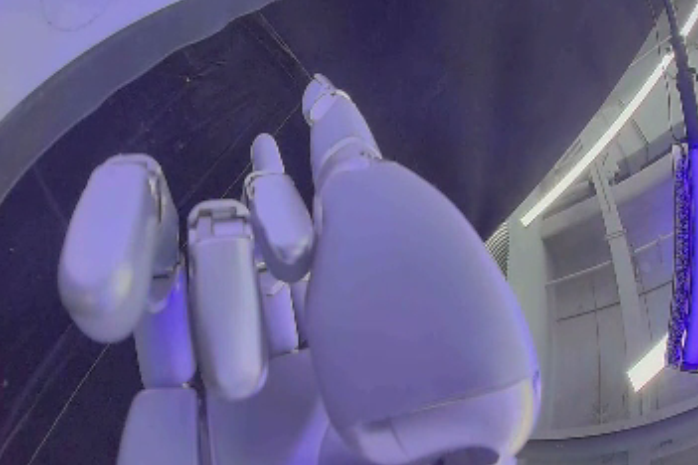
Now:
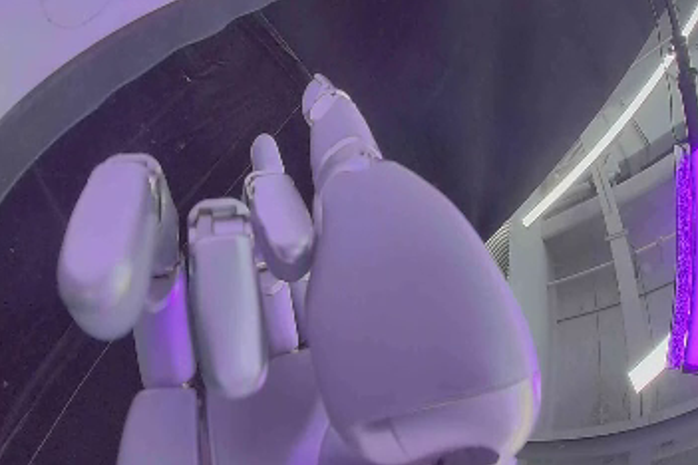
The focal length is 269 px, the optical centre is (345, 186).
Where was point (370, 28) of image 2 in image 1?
[369, 29]
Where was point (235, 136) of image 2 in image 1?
[234, 136]
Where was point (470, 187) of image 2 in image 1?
[469, 187]
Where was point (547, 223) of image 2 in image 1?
[546, 223]
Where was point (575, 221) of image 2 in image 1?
[574, 220]
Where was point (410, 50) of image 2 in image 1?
[409, 50]
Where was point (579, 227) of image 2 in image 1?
[578, 226]
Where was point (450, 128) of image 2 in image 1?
[449, 128]
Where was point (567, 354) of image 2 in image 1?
[567, 354]
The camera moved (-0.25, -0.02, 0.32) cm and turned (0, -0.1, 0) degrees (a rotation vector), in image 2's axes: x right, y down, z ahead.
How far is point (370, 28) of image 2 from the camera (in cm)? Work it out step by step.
In image 1: (369, 29)
Lens distortion: too large to triangulate
Depth ~ 90.8 cm
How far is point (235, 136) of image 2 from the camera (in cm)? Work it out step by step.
In image 1: (234, 136)
Lens distortion: too large to triangulate
Depth ~ 77.2 cm
